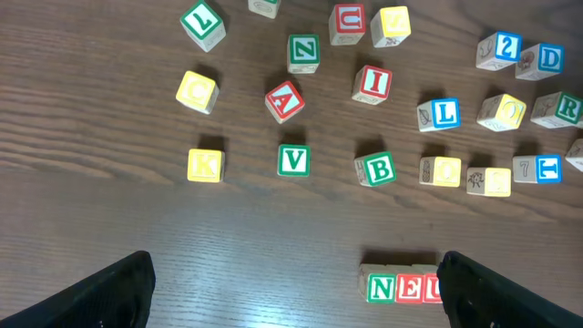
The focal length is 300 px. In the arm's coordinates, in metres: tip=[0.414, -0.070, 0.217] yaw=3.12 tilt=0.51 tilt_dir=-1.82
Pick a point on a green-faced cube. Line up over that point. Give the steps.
Green-faced cube: at (302, 44)
Spot straight below the gripper: (265, 203)
Error right in the image ~ 0.034 m
Error up in the image ~ 0.161 m
Image right, in the arm's axes = (cos(yaw), sin(yaw)) = (cos(3.12), sin(3.12)) = (-1.000, 0.022)
Image up, in the arm's axes = (-sin(yaw), cos(yaw)) = (-0.022, -1.000)
Move = error right * image right + error up * image up = 0.034 * (-1.000, 0.022) + 0.161 * (-0.022, -1.000) = (-0.038, -0.160) m
Target = tip + move = (0.414, -0.070) + (-0.038, -0.160) = (0.376, -0.230) m
Distance to move = sqrt((-0.038)**2 + (-0.160)**2) = 0.164 m
Already lined up (within 0.02 m)? 0.164 >= 0.02, so no
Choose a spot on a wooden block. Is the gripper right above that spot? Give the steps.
Wooden block: at (501, 46)
Spot straight below the gripper: (265, 203)
Error right in the image ~ 0.249 m
Error up in the image ~ 0.172 m
Image right, in the arm's axes = (cos(yaw), sin(yaw)) = (cos(3.12), sin(3.12)) = (-1.000, 0.022)
Image up, in the arm's axes = (-sin(yaw), cos(yaw)) = (-0.022, -1.000)
Move = error right * image right + error up * image up = 0.249 * (-1.000, 0.022) + 0.172 * (-0.022, -1.000) = (-0.253, -0.167) m
Target = tip + move = (0.414, -0.070) + (-0.253, -0.167) = (0.161, -0.237) m
Distance to move = sqrt((-0.253)**2 + (-0.167)**2) = 0.303 m
Lined up (within 0.02 m)? 0.303 >= 0.02, so no
